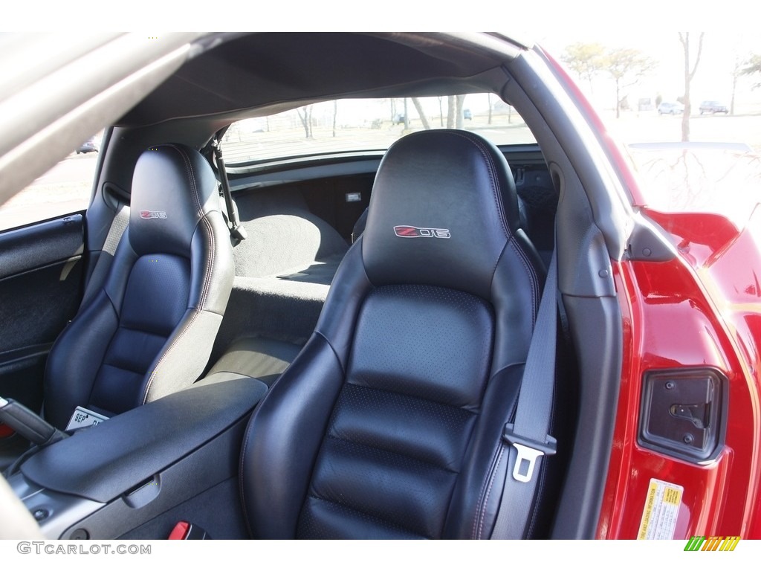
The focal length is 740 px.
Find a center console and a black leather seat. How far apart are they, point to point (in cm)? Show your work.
Center console: at (148, 469), depth ≈ 115.5 cm
Black leather seat: at (405, 361), depth ≈ 125.3 cm
Offset across the image ≈ 43.1 cm
Depth offset = 125.3 - 115.5 = 9.8 cm
Total distance = √(offset across the image² + depth offset²) = √(43.1² + 9.8²) = 44.2 cm
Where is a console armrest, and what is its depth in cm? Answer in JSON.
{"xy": [141, 439], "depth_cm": 119.7}
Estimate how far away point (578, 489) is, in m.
1.027
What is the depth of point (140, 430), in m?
1.225
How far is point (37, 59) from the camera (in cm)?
67.6
